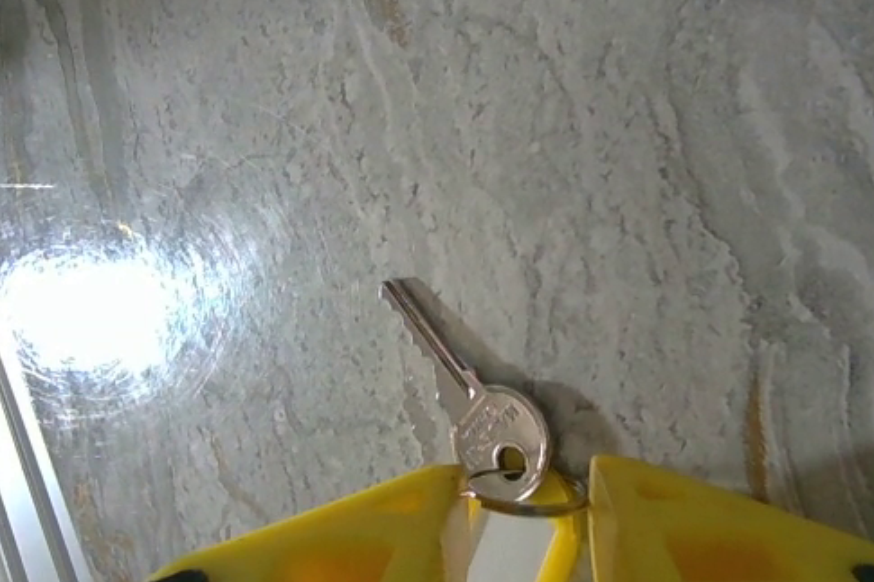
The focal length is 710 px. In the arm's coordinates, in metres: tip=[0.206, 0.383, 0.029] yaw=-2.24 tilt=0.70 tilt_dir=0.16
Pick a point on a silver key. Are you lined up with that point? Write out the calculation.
Silver key: pixel (480, 408)
Spot straight below the gripper: (570, 469)
Error right in the image ≈ -0.016 m
Error up in the image ≈ 0.008 m
Image right, in the arm's axes = (cos(yaw), sin(yaw)) = (cos(-2.24), sin(-2.24)) = (-0.620, -0.784)
Image up, in the arm's axes = (-sin(yaw), cos(yaw)) = (0.784, -0.620)
Move = error right * image right + error up * image up = -0.016 * (-0.620, -0.784) + 0.008 * (0.784, -0.620) = (0.016, 0.008) m
Target = tip + move = (0.206, 0.383) + (0.016, 0.008) = (0.222, 0.391) m
Distance to move = sqrt(0.016^2 + 0.008^2) = 0.018 m
Lined up (within 0.02 m)? 0.018 < 0.02, so yes
